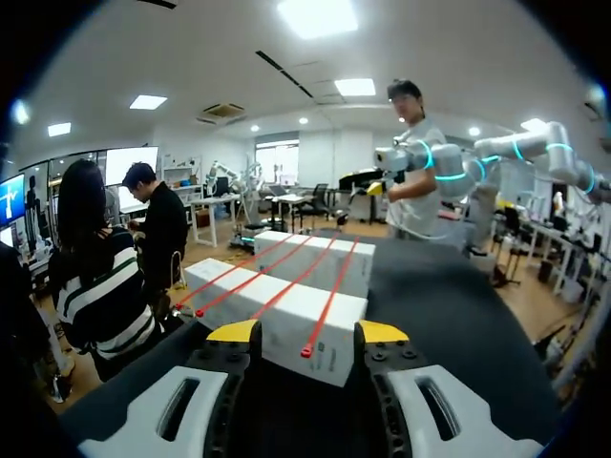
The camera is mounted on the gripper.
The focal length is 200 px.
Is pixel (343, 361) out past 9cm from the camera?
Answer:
yep
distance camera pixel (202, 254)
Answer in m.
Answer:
About 2.698m.
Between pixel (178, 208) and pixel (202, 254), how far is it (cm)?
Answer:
~184.6cm
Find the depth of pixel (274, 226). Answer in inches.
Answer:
Estimated at 113.2in.
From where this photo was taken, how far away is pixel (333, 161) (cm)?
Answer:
Its depth is about 517.1cm.
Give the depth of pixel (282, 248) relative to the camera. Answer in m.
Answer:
It's roughly 0.452m from the lens.
